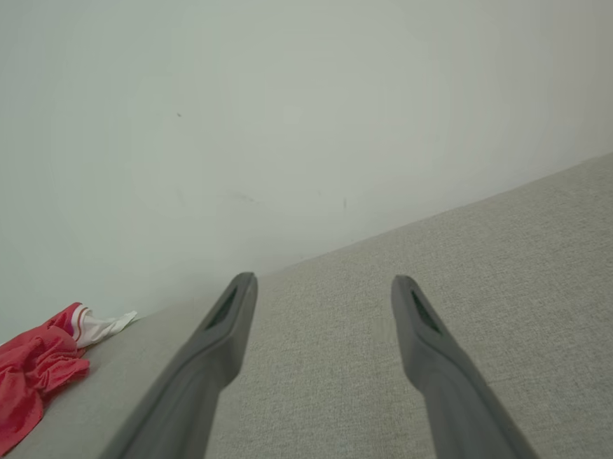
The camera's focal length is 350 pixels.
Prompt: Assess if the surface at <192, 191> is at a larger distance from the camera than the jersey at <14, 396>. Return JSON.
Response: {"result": true}

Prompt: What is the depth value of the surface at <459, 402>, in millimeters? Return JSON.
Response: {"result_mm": 64}

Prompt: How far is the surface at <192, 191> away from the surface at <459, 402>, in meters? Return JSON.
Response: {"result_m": 0.618}

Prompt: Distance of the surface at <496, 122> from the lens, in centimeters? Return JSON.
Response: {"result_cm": 50.3}

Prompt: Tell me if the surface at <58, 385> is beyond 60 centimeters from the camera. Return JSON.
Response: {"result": false}

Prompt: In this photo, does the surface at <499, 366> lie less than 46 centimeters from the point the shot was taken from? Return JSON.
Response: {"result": true}

